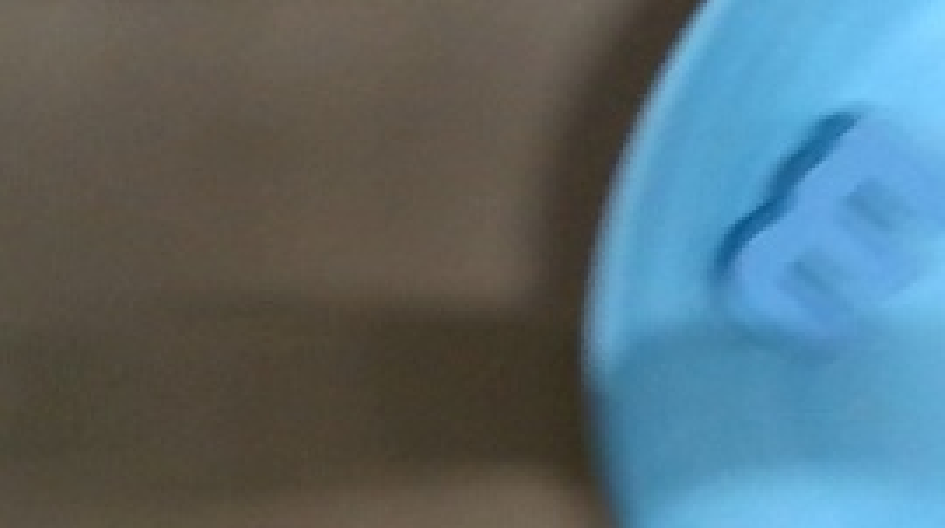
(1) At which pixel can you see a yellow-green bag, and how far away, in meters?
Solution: I can't spot any yellow-green bag.
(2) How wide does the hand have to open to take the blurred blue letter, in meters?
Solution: ~0.037 metres
